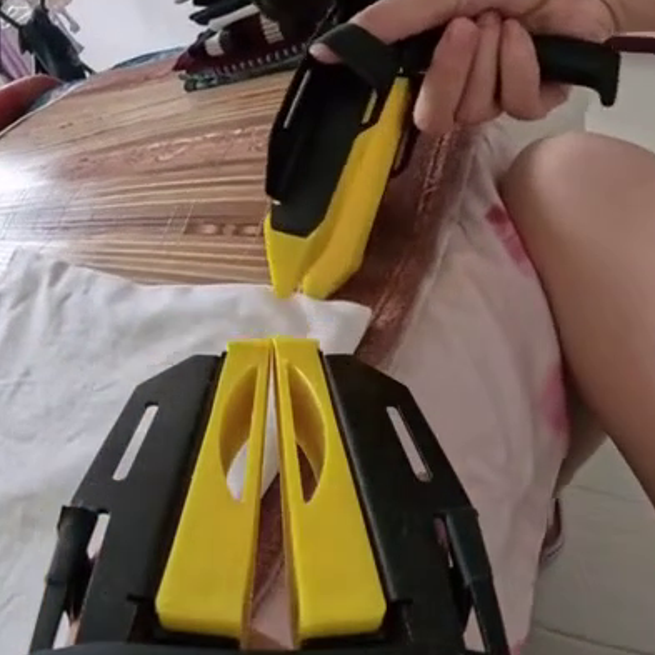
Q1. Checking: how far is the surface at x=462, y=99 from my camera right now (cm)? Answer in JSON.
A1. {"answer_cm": 21.2}

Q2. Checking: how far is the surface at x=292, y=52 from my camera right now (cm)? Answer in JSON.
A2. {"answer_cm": 61.1}

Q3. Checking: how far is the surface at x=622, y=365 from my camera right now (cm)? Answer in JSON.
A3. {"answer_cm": 26.8}

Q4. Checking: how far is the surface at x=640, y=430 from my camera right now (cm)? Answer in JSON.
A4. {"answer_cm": 26.0}

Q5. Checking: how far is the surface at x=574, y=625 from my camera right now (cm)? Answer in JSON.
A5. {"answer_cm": 71.0}

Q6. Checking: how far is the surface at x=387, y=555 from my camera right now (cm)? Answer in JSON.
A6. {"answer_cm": 7.2}

